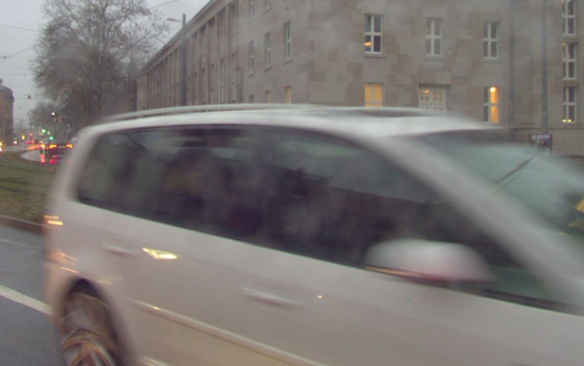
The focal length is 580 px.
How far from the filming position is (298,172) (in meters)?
2.59

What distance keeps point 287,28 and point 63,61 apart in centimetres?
2419

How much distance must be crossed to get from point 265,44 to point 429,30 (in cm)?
957

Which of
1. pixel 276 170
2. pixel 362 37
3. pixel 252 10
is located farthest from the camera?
pixel 252 10

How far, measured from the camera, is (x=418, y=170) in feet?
7.91

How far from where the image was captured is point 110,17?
51.4 metres

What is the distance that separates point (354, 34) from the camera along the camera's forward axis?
3004 centimetres

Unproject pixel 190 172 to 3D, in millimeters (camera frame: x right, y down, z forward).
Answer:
(-610, -63, 3408)

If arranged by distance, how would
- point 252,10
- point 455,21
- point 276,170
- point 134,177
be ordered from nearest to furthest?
point 276,170 < point 134,177 < point 455,21 < point 252,10

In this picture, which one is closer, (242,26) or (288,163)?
(288,163)

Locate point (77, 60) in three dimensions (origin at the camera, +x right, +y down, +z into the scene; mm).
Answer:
(-17932, -9908, 45715)

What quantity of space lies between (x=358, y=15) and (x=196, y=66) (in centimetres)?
2727

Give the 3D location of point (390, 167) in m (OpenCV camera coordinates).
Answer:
(0.36, -0.06, 2.22)

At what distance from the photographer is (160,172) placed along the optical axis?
3232mm

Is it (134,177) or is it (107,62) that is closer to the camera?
(134,177)

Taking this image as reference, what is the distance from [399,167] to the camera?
214 centimetres

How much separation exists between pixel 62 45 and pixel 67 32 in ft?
26.5

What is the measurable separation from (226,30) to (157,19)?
48.0ft

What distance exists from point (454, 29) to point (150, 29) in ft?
105

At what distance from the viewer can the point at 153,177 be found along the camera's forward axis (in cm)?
320

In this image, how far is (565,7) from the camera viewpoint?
33189 mm

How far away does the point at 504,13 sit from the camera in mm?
33337
